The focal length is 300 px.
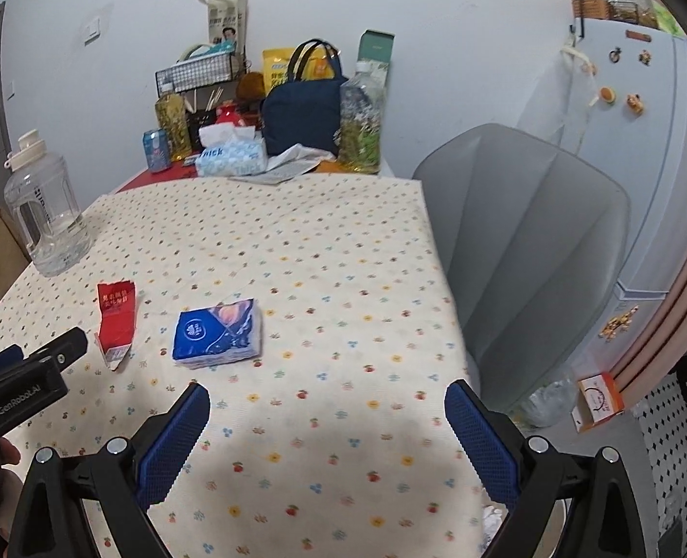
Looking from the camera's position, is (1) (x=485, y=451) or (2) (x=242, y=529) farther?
(2) (x=242, y=529)

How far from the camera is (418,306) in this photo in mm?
288

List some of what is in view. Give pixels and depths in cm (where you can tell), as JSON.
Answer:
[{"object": "blue tissue pack", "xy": [218, 331], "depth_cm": 22.7}, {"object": "white bin", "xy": [549, 536]}, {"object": "grey chair", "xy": [530, 255], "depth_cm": 47.2}, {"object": "red wrapper", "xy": [118, 317], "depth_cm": 24.1}]

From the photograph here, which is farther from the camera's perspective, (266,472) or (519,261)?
(519,261)

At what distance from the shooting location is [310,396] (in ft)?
0.683

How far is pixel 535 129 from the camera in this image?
0.810 m

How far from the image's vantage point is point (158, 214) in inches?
16.86

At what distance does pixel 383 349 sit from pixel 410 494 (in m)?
0.122

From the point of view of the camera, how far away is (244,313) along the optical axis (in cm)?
24.0

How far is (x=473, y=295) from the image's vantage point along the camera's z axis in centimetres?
60.6

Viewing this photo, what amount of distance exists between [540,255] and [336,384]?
0.446 m

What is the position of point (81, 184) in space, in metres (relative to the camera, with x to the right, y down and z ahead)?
(-1.182, -0.462, 0.920)

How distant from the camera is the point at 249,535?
123 millimetres

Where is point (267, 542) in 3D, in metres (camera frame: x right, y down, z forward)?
(-0.043, 0.157, 0.122)

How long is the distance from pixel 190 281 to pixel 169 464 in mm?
268

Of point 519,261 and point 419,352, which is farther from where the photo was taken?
point 519,261

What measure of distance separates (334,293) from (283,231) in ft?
0.444

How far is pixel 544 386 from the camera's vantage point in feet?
2.564
